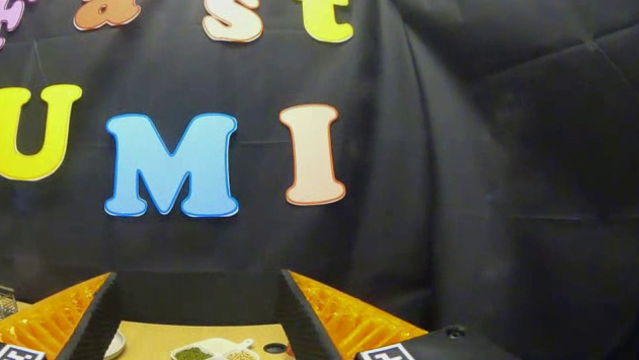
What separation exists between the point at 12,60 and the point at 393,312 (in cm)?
147.7

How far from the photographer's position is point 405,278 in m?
0.89

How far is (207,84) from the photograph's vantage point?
0.81 m

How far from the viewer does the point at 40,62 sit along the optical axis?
644 millimetres

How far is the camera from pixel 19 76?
618 millimetres

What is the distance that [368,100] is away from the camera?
3.094 ft

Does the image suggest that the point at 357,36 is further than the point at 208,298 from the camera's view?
Yes

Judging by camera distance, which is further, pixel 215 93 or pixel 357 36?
pixel 357 36

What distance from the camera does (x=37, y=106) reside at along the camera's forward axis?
64.9 cm

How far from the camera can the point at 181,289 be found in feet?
2.53

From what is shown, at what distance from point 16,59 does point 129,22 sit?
1.351ft

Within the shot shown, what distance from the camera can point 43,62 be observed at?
0.65m

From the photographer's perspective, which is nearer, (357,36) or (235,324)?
(235,324)

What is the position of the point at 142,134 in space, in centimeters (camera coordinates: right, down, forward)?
(-45.9, -13.2, 74.9)

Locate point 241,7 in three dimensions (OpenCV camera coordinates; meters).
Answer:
(-0.202, -0.596, 0.848)

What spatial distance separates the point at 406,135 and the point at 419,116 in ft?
0.27

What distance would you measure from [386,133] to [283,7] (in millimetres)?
537

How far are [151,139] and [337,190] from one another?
0.53m

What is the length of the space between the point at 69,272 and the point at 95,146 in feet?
1.39

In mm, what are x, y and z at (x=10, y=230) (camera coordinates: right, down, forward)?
(-841, 210, 605)

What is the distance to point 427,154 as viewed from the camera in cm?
91.6
